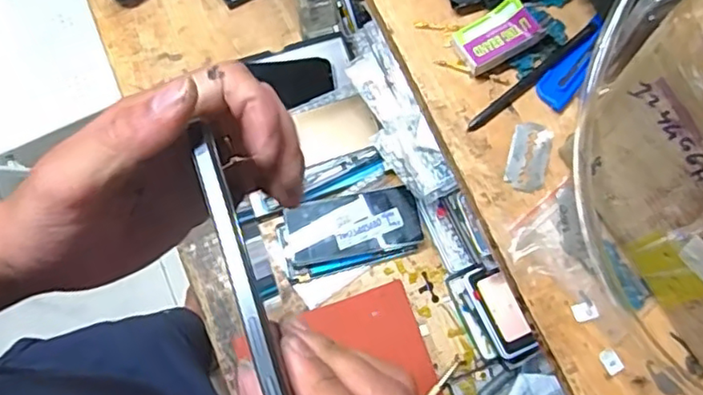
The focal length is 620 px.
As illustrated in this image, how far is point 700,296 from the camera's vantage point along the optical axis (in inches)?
11.18

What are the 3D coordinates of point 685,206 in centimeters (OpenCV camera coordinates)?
(14.4, 0.4, 26.2)

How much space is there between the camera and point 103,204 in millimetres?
248

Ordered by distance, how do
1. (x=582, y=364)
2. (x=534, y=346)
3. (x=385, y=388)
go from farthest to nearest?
(x=534, y=346), (x=582, y=364), (x=385, y=388)

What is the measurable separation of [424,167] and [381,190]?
0.402 feet

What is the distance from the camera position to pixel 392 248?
71.9 centimetres

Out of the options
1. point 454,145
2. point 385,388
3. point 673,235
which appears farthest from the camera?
point 454,145

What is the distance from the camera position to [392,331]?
0.72m

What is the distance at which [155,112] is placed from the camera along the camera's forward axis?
0.756 ft

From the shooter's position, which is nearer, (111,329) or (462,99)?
(462,99)

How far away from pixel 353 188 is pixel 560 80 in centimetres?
41.0

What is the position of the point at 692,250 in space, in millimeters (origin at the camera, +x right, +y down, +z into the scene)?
(151, 23, 270)

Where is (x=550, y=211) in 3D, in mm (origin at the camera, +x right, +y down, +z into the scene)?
(111, 8, 343)

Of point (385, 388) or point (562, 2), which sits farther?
point (562, 2)

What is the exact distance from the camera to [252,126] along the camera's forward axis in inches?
9.99

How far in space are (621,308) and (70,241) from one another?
270mm

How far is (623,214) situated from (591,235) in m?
0.03

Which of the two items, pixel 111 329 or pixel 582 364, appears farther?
pixel 111 329

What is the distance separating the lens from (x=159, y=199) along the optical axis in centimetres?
28.1

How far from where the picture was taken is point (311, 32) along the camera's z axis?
2.637 ft

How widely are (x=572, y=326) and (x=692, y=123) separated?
0.13 m

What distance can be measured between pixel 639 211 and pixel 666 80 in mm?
82

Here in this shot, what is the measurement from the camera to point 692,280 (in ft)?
0.93
